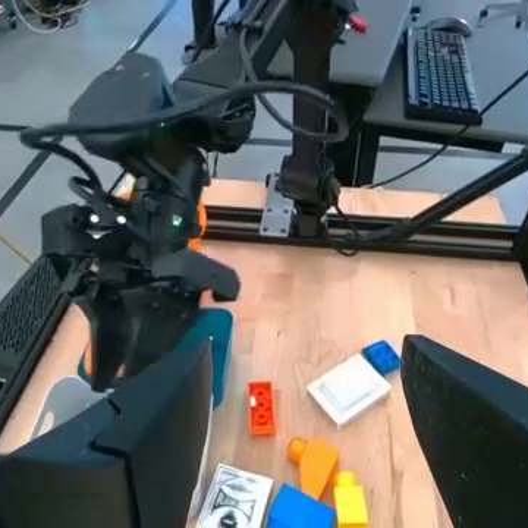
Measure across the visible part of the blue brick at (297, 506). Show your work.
Real size ≈ 5.7 cm
Endpoints: (272, 506), (326, 506)
Size in pixels = 326 - 272 = 54 px
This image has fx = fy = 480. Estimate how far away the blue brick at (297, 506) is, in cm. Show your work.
Distance from the camera = focal length * real size / size in pixels = 480 * 5.7 / 54 = 50.7 cm
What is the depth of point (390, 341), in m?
0.687
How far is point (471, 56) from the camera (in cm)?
117.4
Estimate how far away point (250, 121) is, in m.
0.404
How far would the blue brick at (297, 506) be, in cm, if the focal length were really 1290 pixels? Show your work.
Distance from the camera = focal length * real size / size in pixels = 1290 * 5.7 / 54 = 136.2 cm
